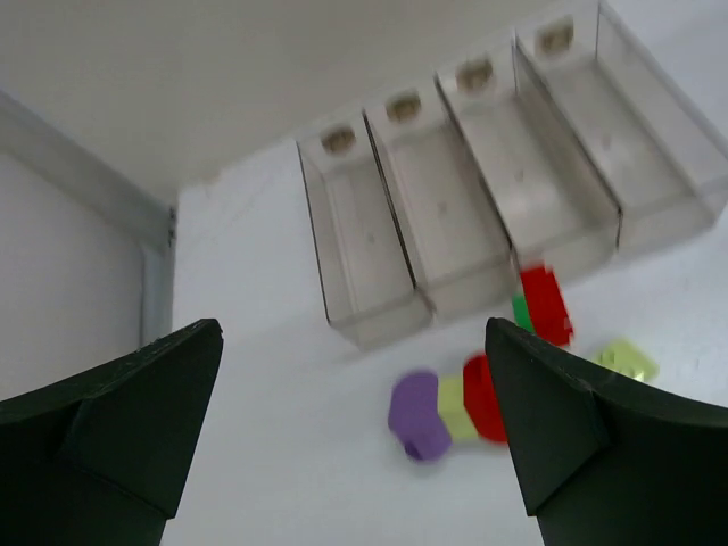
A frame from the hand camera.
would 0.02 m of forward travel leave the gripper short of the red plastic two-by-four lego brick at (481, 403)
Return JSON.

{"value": true}

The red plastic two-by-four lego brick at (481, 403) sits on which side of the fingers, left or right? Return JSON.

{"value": "right"}

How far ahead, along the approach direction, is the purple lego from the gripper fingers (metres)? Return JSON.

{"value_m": 0.035}

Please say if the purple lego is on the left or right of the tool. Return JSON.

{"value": "right"}

